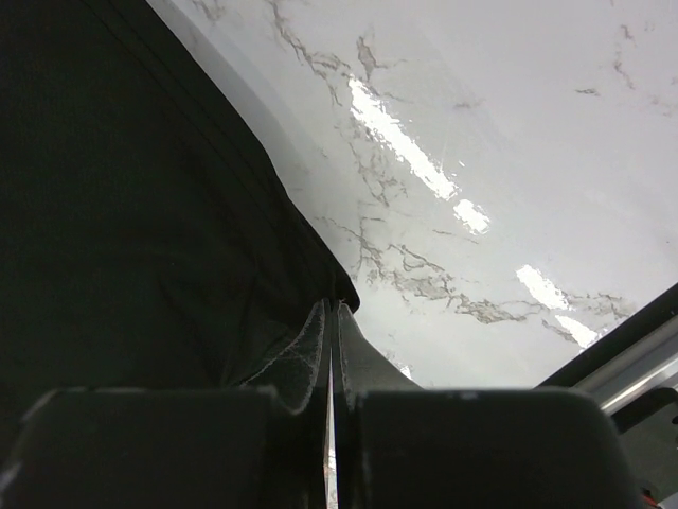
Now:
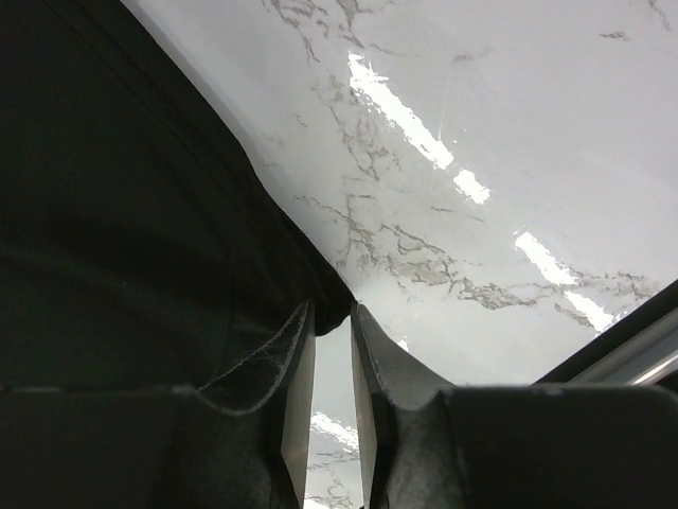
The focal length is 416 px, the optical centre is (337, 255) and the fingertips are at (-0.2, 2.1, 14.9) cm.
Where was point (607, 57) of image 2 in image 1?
[582, 109]
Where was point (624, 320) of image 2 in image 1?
[606, 338]
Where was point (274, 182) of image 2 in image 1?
[299, 204]
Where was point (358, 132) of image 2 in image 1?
[372, 164]
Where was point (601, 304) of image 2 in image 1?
[584, 322]
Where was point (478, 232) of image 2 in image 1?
[473, 253]
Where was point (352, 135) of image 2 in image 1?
[366, 166]
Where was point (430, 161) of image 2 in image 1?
[433, 191]
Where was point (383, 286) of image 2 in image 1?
[389, 299]
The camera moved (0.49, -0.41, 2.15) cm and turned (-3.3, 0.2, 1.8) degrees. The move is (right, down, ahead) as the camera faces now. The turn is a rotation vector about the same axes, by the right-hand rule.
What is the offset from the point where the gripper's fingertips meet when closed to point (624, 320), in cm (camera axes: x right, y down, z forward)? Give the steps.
Match in image 1: (606, 338)
Lens distortion: small
With the camera's turn undone = (606, 338) rotated by (3.3, -0.2, -1.8) degrees = (604, 305)
Parallax in x = 604 − 624 = -20 px
Pixels from centre = 604 − 337 = 267 px
Depth = (focal length × move right − pixels from centre × move ahead) / parallax = (416 × 0.49 − 267 × 2.15) / (-20) = (203.84 − 574.05) / (-20) = -370.21 / (-20) = 18.5 cm
Right of the camera ≈ 13.0 cm
Down from the camera ≈ 2.9 cm
Offset = (right, down, depth) − fingertips = (13.0, 2.9, 18.5) − (-0.2, 2.1, 14.9) = (13.2, 0.8, 3.6) cm
Between the fingers? no
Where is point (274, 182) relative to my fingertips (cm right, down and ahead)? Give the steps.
Match in image 1: (299, 204)
Lens distortion: small
With the camera's turn undone = (299, 204) rotated by (3.3, -0.2, -1.8) degrees = (295, 181)
Parallax in x = 295 − 274 = 21 px
Pixels from centre = 295 − 337 = -42 px
Depth = (focal length × move right − pixels from centre × move ahead) / parallax = (416 × 0.49 − (-42) × 2.15) / 21 = (203.84 − (-90.3)) / 21 = 294.14 / 21 = 14.0 cm
Right of the camera = (x − centre x) × depth / focal length = (274 − 337) × 14.0 / 416 = -2.1 cm
Down from the camera = (y − centre y) × depth / focal length = (182 − 255) × 14.0 / 416 = -2.5 cm
Offset = (right, down, depth) − fingertips = (-2.1, -2.5, 14.0) − (-0.2, 2.1, 14.9) = (-1.9, -4.6, -0.9) cm
Between the fingers? no
